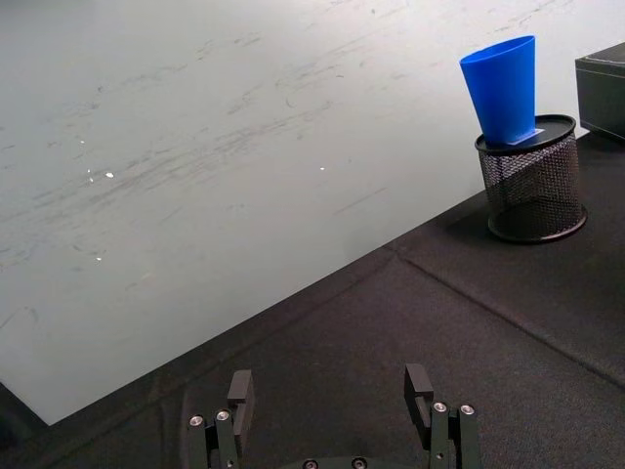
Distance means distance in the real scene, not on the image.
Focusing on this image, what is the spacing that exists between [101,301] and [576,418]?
668mm

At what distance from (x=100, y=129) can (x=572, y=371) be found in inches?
24.88

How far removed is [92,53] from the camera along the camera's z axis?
1.769 feet

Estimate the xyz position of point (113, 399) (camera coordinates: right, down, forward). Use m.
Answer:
(-0.208, 0.177, 0.395)

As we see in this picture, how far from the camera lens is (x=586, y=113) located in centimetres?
50.1

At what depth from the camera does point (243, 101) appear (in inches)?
24.35

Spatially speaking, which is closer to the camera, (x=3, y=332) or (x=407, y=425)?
(x=407, y=425)

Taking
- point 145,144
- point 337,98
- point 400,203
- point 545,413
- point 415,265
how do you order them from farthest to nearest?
point 400,203 → point 337,98 → point 145,144 → point 415,265 → point 545,413

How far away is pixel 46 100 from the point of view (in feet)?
1.771

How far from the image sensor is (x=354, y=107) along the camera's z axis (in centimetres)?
67.7

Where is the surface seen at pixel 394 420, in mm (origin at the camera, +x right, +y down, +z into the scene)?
(54, 130, 259)

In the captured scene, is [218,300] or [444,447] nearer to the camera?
[444,447]

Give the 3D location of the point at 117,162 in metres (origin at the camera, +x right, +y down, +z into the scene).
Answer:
(-0.304, -0.102, 0.591)

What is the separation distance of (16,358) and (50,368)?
5.4cm

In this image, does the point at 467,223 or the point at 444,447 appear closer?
the point at 444,447

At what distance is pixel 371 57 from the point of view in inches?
25.88

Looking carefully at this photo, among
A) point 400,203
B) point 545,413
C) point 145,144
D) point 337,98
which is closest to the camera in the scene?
point 545,413

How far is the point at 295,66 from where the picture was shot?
2.054 feet

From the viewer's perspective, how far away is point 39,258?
599mm

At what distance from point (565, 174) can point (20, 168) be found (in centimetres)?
69.0

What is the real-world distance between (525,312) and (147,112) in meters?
0.561

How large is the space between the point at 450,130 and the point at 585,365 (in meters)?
0.585

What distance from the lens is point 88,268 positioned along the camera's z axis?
2.051ft
